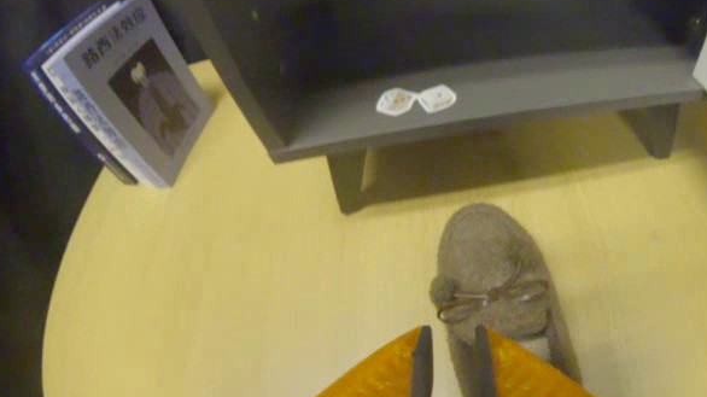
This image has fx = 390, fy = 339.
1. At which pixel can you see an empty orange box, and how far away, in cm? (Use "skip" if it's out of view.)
skip
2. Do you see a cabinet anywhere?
Yes.
